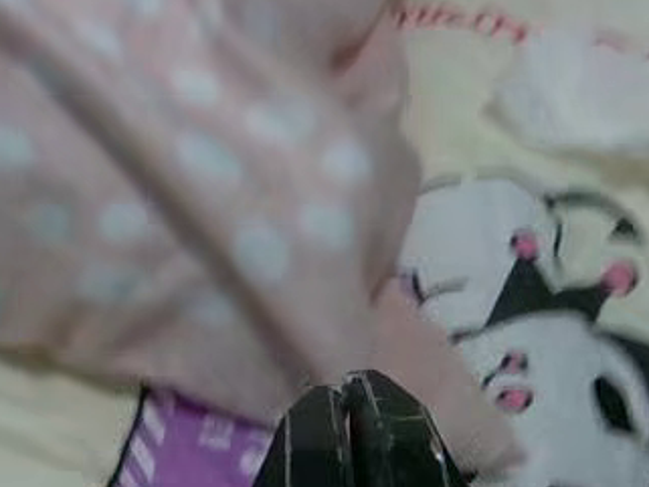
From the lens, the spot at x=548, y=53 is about 0.390 m away.
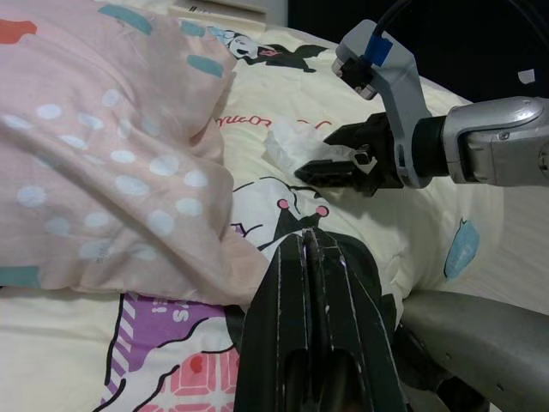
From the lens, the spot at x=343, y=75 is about 0.248 m away.
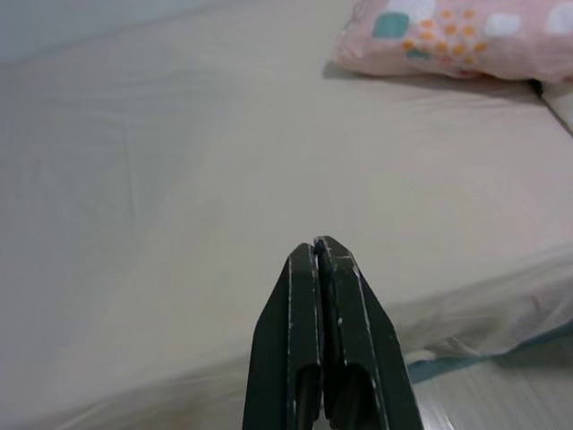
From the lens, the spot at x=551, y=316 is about 0.487 m away.
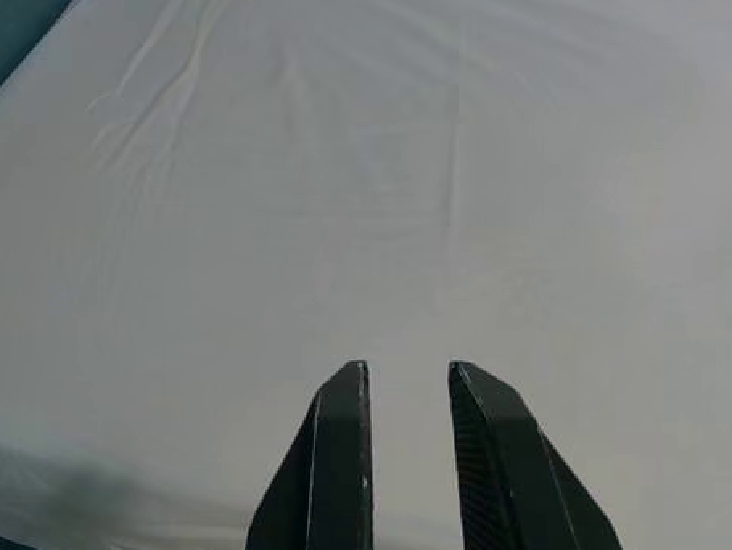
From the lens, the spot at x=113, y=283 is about 0.438 m away.
